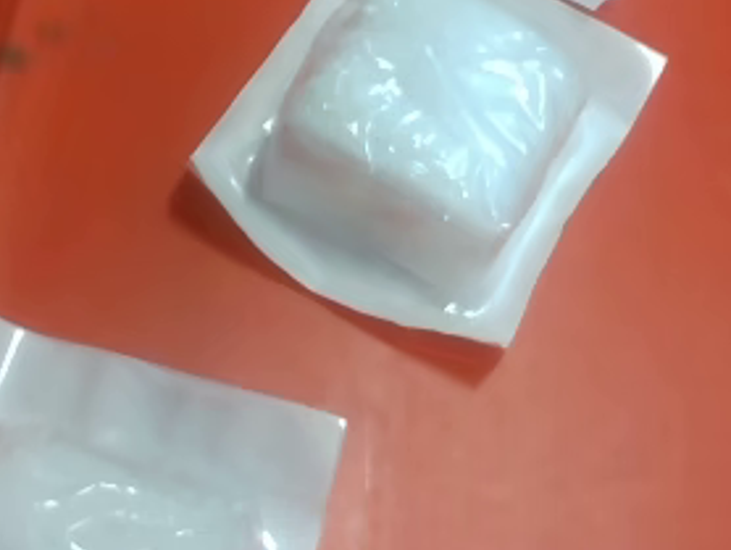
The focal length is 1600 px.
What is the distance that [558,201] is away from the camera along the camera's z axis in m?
0.317

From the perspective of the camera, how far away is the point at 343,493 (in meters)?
0.287

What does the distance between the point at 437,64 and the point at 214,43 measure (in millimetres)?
55

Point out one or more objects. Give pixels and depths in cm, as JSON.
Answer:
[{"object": "red floor", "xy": [708, 359], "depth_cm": 31.5}]

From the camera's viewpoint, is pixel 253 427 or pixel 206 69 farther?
pixel 206 69

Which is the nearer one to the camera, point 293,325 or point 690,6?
point 293,325

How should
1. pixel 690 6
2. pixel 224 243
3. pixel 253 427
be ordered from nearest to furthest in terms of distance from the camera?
pixel 253 427 < pixel 224 243 < pixel 690 6

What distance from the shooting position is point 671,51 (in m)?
0.351

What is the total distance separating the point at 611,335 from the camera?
12.32 inches

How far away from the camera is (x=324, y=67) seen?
300 millimetres

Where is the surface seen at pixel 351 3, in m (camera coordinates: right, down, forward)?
(-0.003, -0.053, 0.311)

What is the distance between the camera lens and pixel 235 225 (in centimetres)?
31.0

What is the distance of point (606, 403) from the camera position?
0.305 metres

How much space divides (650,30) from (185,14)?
0.102 m

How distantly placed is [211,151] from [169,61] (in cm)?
2.6

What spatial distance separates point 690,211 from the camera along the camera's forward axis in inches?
13.01

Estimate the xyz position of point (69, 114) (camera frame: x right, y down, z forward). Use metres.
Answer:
(-0.059, -0.032, 0.316)

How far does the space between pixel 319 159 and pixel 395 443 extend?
0.054m
